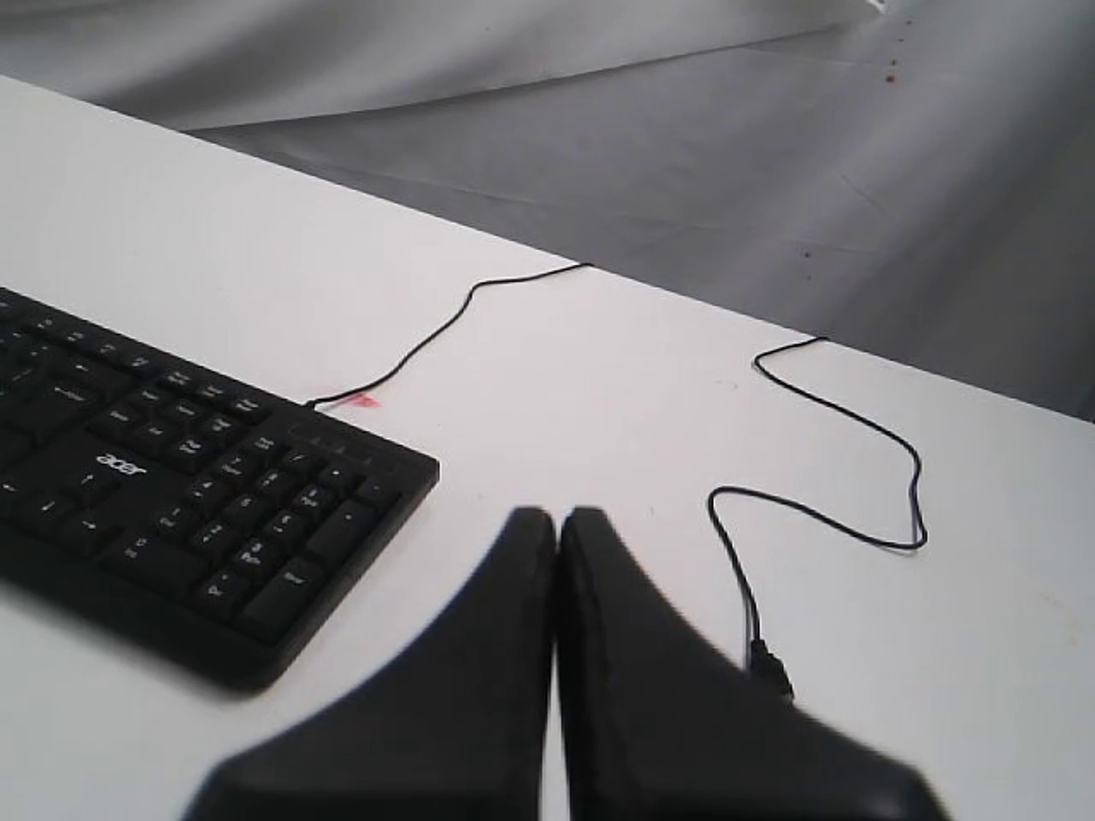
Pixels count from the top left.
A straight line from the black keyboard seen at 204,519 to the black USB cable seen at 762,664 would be 23 centimeters long.
